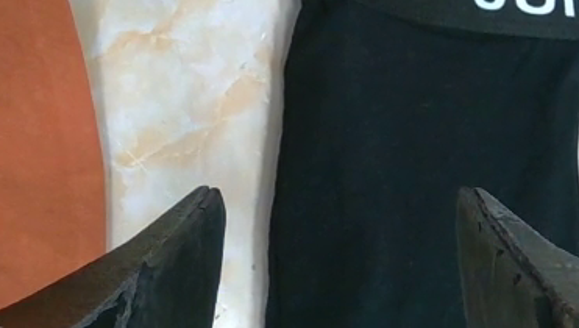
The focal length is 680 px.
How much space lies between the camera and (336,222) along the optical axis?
21.5cm

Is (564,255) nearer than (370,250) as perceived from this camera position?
Yes

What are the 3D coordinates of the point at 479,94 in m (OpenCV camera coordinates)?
(0.067, -0.024, 0.232)

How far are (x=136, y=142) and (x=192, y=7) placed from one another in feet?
0.144

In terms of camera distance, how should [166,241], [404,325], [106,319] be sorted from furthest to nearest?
[404,325] > [166,241] > [106,319]

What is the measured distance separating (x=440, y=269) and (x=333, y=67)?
7.9cm

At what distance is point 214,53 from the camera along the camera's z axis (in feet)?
0.679

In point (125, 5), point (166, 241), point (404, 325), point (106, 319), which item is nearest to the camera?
point (106, 319)

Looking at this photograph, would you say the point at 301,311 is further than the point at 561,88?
No

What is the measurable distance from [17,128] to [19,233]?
29 mm

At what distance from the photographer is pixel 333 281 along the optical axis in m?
0.216

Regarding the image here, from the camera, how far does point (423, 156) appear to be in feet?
0.743

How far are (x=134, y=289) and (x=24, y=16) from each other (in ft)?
0.353

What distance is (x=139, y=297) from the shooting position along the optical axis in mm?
91

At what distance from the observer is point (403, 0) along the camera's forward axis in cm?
21.6

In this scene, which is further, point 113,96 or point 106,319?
point 113,96

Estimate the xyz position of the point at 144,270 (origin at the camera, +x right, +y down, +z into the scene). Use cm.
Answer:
(-2.0, 1.5, 9.8)

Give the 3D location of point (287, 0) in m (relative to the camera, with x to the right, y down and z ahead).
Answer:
(0.000, -0.052, 0.212)

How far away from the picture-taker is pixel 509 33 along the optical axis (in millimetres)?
232

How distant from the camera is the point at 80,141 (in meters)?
0.191

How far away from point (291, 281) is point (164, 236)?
0.348 ft

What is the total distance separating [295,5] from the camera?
21.3 centimetres

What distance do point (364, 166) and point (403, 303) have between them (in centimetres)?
4.8
